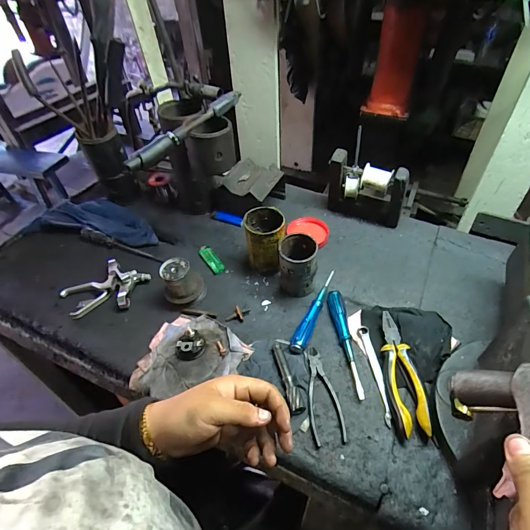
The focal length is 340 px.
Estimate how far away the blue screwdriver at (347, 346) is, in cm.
57.6
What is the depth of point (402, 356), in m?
0.521
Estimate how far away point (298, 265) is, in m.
0.599
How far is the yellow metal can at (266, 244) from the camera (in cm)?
66.7
